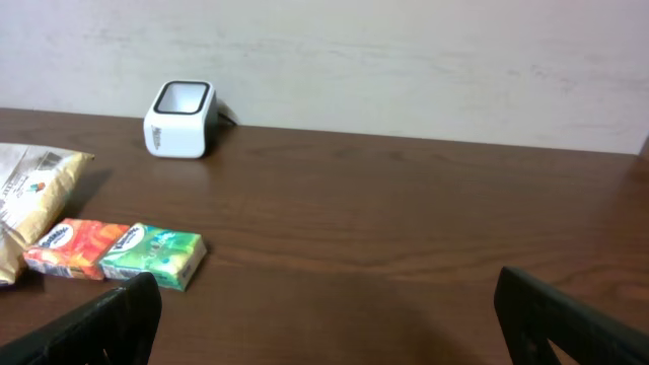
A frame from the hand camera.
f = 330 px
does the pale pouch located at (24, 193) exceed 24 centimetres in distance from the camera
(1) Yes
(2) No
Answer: 1
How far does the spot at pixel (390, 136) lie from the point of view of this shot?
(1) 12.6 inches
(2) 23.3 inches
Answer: 2
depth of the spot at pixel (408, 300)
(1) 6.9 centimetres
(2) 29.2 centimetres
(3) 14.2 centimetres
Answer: 2
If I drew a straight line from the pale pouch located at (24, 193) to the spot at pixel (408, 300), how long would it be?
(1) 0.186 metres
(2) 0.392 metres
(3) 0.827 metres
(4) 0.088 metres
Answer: 2
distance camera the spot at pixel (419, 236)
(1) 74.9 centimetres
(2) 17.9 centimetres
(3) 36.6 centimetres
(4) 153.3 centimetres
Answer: 3
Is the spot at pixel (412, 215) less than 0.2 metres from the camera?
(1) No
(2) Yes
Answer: 1
